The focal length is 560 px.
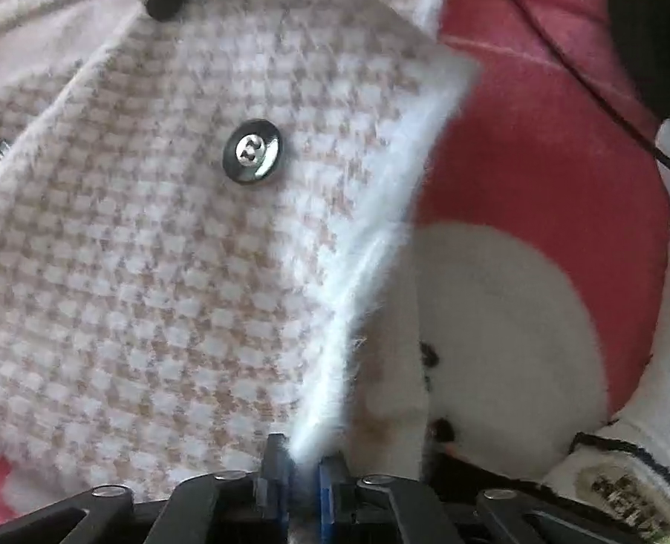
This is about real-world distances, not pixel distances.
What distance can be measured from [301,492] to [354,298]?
2.09 inches

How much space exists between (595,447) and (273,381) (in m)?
0.100

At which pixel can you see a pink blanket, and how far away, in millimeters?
[526, 148], 210 millimeters

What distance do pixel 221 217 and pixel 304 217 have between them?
0.097 feet

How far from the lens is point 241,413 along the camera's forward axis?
15.2cm

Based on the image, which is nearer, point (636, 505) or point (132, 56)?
point (636, 505)

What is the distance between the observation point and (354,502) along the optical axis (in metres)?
0.102

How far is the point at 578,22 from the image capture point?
0.246 m

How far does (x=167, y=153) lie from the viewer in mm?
194

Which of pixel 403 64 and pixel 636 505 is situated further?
pixel 403 64

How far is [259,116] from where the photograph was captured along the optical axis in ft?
0.621

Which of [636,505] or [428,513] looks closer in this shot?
[428,513]

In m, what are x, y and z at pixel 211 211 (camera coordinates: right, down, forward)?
(-0.041, -0.021, 0.182)

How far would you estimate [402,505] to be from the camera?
0.091 metres

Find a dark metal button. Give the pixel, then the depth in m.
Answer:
(252, 151), 0.186 m

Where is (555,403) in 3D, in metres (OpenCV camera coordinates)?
(0.071, 0.040, 0.164)

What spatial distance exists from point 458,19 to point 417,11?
0.022m

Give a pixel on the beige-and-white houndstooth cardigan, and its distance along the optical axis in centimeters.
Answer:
(125, 250), 18.2 centimeters

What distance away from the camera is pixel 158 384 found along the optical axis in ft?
0.525

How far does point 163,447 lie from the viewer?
5.94 inches
